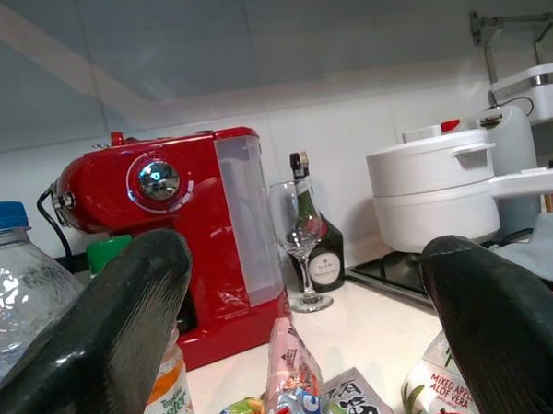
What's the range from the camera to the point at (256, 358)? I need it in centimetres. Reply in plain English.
The point at (256, 358) lies at roughly 45.0 centimeters from the camera.
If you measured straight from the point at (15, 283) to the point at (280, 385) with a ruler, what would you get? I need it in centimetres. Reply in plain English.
The straight-line distance between the point at (15, 283) and the point at (280, 385) is 15.9 centimeters.
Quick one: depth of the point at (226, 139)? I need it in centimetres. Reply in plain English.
As far as I can tell, the point at (226, 139) is 46.5 centimeters from the camera.
